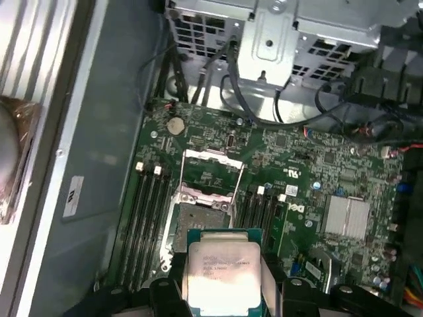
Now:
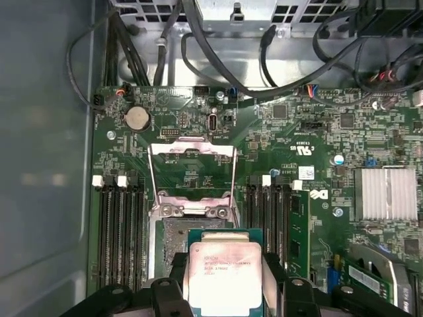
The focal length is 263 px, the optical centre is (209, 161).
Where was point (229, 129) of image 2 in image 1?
[241, 147]
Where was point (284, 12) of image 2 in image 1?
[298, 69]
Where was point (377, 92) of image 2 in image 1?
[354, 142]
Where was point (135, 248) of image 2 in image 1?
[156, 221]
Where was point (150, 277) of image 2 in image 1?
[162, 244]
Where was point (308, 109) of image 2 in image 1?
[302, 144]
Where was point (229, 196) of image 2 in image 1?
[231, 196]
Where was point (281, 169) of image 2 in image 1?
[273, 184]
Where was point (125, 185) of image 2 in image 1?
[159, 173]
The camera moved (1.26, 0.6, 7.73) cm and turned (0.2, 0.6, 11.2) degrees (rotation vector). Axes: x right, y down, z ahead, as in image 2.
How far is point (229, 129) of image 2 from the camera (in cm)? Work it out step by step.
Match in image 1: (241, 147)
Lens distortion: small
Without the rotation = (241, 147) rotated by (-0.2, -0.6, -11.2) degrees = (235, 142)
Disparity in y = 142 - 129 = 13 px
Pixels from centre = 142 - 161 = -19 px
Depth = (focal length * move down - pixels from centre * move ahead) / disparity = (263 * 0.6 - (-19) * 7.73) / 13 = (157.8 - (-146.87)) / 13 = 304.67 / 13 = 23.4 cm
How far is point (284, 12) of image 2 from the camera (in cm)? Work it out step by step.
Match in image 1: (298, 69)
Lens distortion: small
Without the rotation = (298, 69) rotated by (-0.2, -0.6, -11.2) degrees = (275, 55)
Disparity in y = 55 - 12 = 43 px
Pixels from centre = 55 - 161 = -106 px
Depth = (focal length * move down - pixels from centre * move ahead) / disparity = (263 * 0.6 - (-106) * 7.73) / 43 = (157.8 - (-819.38)) / 43 = 977.18 / 43 = 22.7 cm
